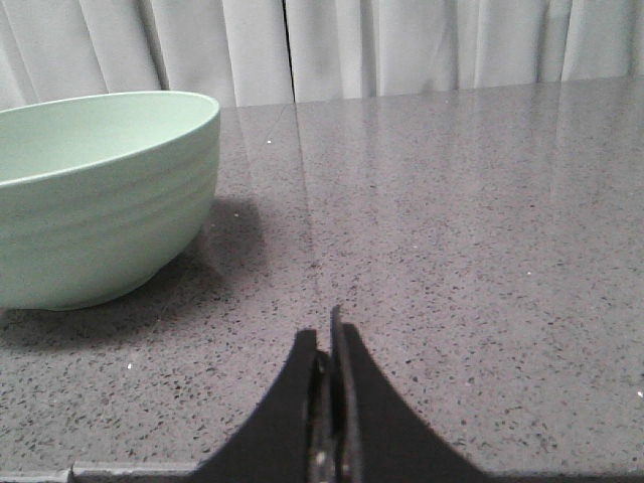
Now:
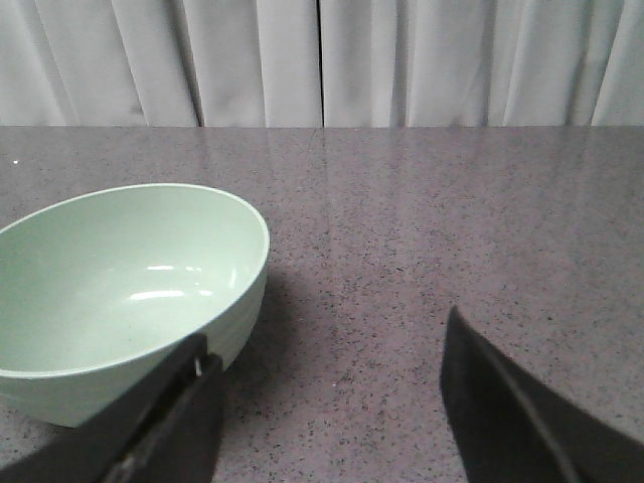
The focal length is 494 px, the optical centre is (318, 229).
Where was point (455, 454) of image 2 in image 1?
[435, 311]
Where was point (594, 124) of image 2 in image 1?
[564, 79]
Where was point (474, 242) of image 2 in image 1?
[450, 162]
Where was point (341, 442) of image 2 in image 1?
[309, 312]
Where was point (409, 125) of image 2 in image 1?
[380, 94]
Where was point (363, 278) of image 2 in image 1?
[334, 195]
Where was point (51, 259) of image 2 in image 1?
out of view
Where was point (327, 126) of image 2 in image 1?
[298, 100]
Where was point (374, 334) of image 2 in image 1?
[346, 232]
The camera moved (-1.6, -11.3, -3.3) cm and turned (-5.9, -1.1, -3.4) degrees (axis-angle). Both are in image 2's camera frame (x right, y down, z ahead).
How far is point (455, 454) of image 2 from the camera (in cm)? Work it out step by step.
Match in image 1: (435, 311)
Lens distortion: small
With the camera's turn undone = (435, 311) rotated by (5.9, 1.1, 3.4) degrees = (440, 267)
Parallax in y = 267 - 454 = -187 px
Pixels from centre = 267 - 229 = 38 px
Depth = (focal length * move down - pixels from centre * move ahead) / parallax = (494 * (-11.3) - 38 * (-3.3)) / (-187) = (-5582.2 - (-125.4)) / (-187) = -5456.8 / (-187) = 29.2 cm
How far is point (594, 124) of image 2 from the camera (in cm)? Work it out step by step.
Match in image 1: (564, 79)
Lens distortion: small
With the camera's turn undone = (564, 79) rotated by (5.9, 1.1, 3.4) degrees = (596, 36)
Parallax in y = 36 - 124 = -88 px
Pixels from centre = 36 - 229 = -193 px
Depth = (focal length * move down - pixels from centre * move ahead) / parallax = (494 * (-11.3) - (-193) * (-3.3)) / (-88) = (-5582.2 - 636.9) / (-88) = -6219.1 / (-88) = 70.7 cm
